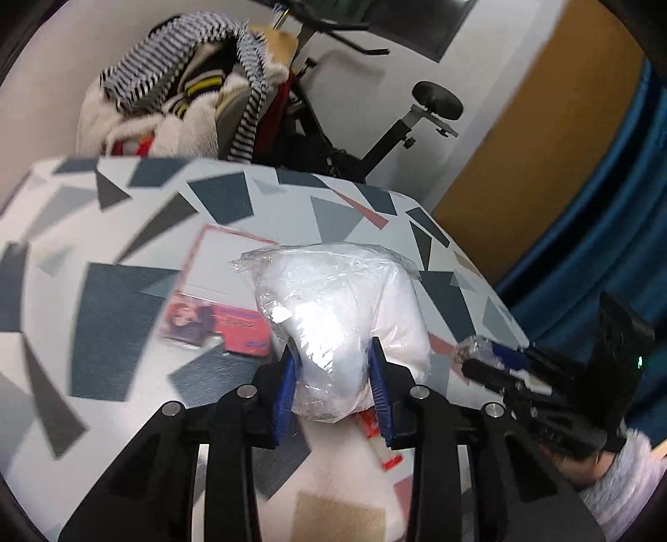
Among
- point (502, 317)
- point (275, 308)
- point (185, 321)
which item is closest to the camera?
point (275, 308)

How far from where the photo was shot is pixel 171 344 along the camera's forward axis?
18.6cm

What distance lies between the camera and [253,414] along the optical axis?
0.070 m

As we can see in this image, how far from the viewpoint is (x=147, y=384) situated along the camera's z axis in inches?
6.07

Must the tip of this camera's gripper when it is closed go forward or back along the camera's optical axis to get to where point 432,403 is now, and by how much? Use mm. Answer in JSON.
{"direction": "back", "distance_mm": 62}

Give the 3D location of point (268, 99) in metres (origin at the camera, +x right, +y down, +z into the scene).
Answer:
(-0.188, -0.528, 0.612)

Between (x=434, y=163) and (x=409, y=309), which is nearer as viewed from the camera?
(x=409, y=309)

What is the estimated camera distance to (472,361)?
0.170m

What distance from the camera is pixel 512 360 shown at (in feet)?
0.586

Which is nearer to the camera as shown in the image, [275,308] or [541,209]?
[275,308]

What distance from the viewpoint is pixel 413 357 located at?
0.149 meters

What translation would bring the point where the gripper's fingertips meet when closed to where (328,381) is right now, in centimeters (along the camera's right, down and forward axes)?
(-0.1, 1.7, -1.0)

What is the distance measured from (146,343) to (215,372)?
0.226 ft

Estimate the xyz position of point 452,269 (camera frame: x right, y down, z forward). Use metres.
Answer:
(0.239, -0.016, 0.469)

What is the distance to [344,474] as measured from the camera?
0.554 ft

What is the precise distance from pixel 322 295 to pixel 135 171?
408 mm

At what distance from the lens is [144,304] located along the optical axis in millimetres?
195

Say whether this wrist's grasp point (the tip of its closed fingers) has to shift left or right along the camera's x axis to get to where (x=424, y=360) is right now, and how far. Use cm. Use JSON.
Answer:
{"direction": "right", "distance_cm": 6.2}

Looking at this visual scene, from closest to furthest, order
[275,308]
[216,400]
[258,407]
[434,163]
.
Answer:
[258,407] < [275,308] < [216,400] < [434,163]

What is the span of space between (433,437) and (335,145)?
4.340 feet

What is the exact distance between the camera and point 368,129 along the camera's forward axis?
107.5 centimetres

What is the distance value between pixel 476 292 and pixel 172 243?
1.689ft

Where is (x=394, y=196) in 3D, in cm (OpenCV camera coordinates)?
(15.4, -19.9, 59.9)

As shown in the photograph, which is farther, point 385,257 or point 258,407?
point 385,257

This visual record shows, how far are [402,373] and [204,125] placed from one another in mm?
587

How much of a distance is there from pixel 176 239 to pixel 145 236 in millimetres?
42

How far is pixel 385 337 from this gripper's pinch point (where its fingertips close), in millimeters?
30
